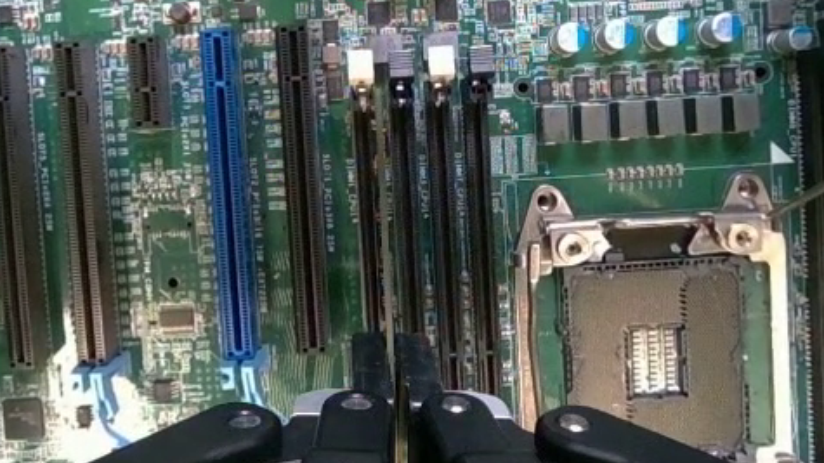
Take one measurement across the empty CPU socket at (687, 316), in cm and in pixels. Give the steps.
Real size ~ 6.5 cm
Edge pixels: (546, 325), (773, 311)
Size in pixels = sqrt((773 - 546)**2 + (325 - 311)**2) = 227 px
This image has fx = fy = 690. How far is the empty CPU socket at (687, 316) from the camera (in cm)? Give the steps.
Distance = focal length * real size / size in pixels = 690 * 6.5 / 227 = 19.8 cm
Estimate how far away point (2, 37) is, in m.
0.197
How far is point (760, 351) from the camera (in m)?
0.193
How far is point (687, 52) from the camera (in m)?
0.191
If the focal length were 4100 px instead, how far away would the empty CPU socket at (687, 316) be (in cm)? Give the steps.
Distance = focal length * real size / size in pixels = 4100 * 6.5 / 227 = 117.4 cm
